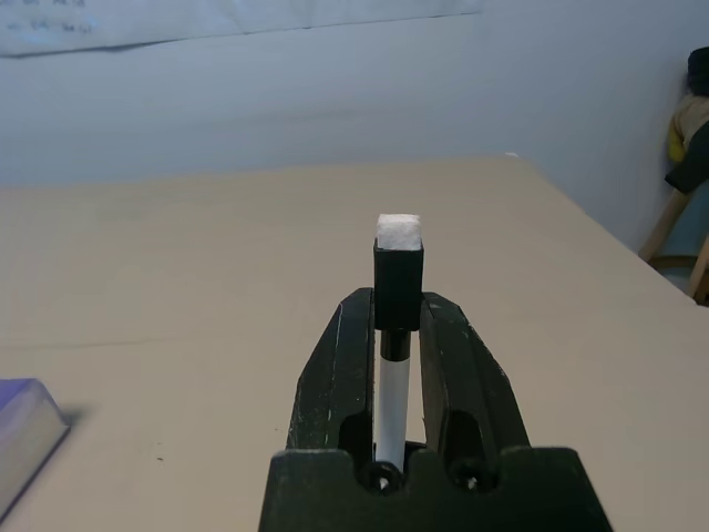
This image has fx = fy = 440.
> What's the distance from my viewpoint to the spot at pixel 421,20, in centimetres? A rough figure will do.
114 cm.
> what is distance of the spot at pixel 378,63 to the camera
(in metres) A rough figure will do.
1.19 m.
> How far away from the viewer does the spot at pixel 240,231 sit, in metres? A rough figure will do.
0.70 m.
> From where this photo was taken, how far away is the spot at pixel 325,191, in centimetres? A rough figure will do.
83 cm.
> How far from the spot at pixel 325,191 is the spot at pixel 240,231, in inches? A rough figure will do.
8 in.
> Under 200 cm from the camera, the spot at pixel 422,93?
Yes.
